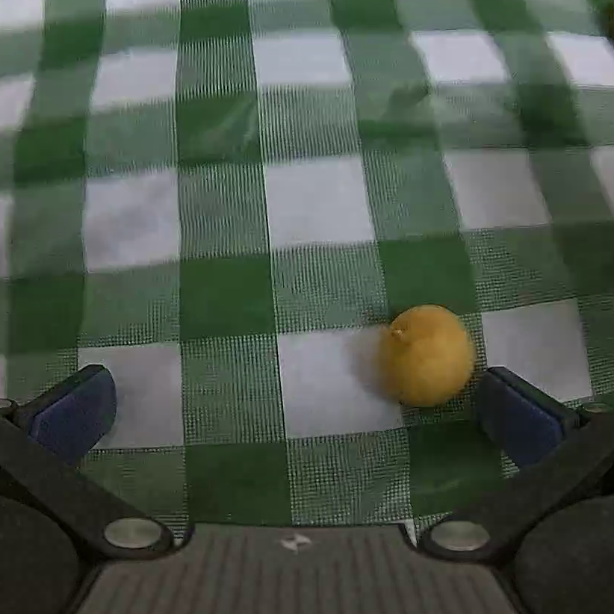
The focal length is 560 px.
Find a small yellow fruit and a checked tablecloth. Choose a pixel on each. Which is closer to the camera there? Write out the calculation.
Small yellow fruit: at (425, 355), depth ≈ 13.6 cm
Checked tablecloth: at (285, 97), depth ≈ 19.1 cm
Depths: 13.6 < 19.1
Closer to the camera: small yellow fruit
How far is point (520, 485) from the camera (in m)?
0.069
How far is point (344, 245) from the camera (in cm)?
16.9
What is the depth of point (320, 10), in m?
0.210
